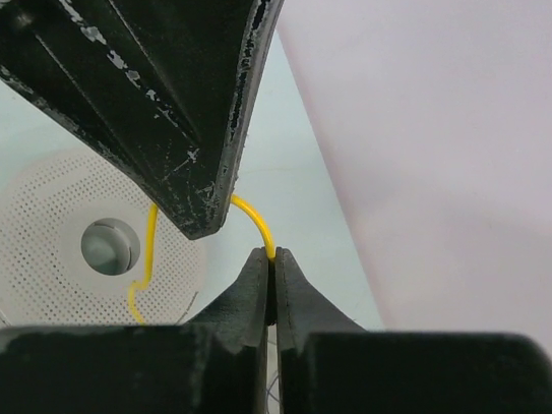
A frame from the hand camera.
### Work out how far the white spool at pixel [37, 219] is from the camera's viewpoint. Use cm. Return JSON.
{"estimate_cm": 33.0}

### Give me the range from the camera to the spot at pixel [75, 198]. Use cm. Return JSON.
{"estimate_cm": 35.6}

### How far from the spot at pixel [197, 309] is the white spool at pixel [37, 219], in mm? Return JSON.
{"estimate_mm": 210}

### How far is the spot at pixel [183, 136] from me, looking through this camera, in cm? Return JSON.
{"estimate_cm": 10.3}

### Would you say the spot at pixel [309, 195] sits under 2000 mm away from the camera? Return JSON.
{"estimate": true}

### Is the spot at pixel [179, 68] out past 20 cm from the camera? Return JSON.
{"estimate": false}

